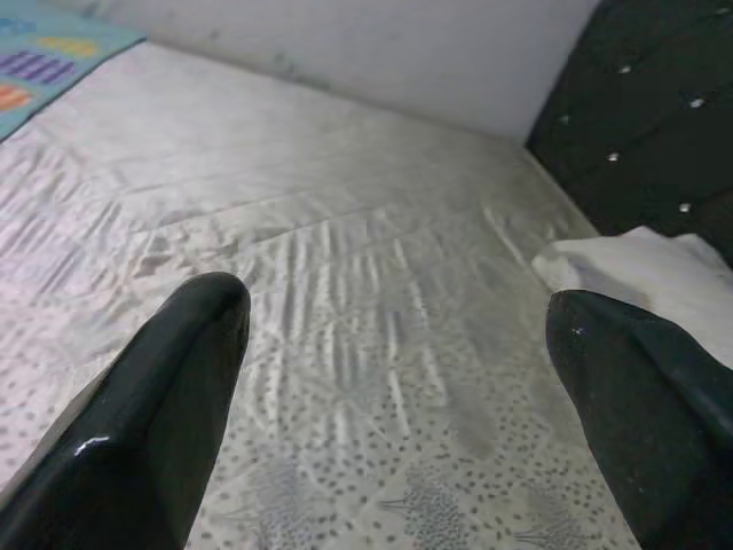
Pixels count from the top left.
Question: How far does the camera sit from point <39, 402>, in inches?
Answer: 17.0 in from the camera.

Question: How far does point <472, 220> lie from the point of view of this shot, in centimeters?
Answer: I'd estimate 102.2 cm.

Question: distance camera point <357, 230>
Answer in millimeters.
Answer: Depth: 839 mm.

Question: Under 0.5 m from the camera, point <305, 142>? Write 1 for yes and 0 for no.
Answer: 0

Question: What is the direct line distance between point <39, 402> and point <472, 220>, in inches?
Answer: Somewhere around 32.6 in.

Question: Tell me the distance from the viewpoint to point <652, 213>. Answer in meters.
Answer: It's about 1.036 m away.

